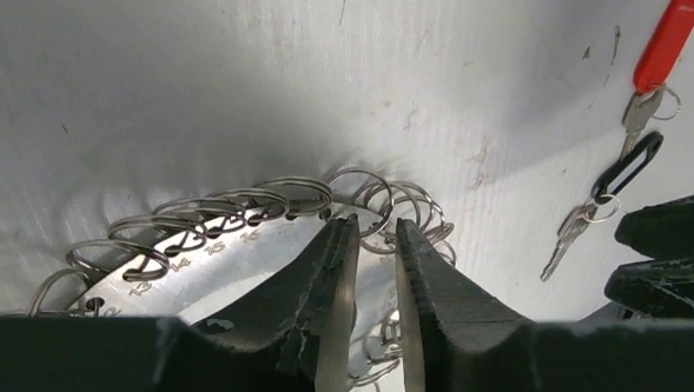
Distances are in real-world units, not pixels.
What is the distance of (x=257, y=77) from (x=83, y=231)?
0.049m

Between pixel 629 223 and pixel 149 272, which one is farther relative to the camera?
pixel 629 223

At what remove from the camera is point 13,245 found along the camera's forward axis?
105 millimetres

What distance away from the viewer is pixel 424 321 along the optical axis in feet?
0.250

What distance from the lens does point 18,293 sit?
0.367ft

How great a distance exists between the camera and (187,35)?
0.332 ft

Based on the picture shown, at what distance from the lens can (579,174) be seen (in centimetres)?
21.0

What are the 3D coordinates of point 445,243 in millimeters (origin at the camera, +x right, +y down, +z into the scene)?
(37, 17, 190)

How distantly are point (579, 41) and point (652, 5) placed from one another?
34 mm

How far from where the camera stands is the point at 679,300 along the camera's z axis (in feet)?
0.436

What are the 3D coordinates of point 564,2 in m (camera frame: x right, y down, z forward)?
(0.065, -0.058, 0.145)

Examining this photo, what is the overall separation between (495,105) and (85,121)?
0.114 meters

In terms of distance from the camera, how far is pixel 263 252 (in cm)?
13.7

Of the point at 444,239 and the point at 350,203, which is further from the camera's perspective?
the point at 444,239

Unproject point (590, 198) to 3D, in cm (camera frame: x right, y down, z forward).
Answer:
(11.3, 0.1, 22.9)

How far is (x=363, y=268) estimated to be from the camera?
170 mm

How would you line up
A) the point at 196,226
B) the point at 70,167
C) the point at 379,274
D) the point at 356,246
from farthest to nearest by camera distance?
the point at 379,274 → the point at 356,246 → the point at 196,226 → the point at 70,167

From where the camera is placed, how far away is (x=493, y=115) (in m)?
0.160

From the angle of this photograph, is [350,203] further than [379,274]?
No

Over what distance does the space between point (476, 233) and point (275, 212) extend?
3.77 inches

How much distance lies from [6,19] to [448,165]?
0.121 meters

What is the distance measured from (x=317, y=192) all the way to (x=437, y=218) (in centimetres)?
5.5

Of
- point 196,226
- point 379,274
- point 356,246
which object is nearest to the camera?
point 196,226
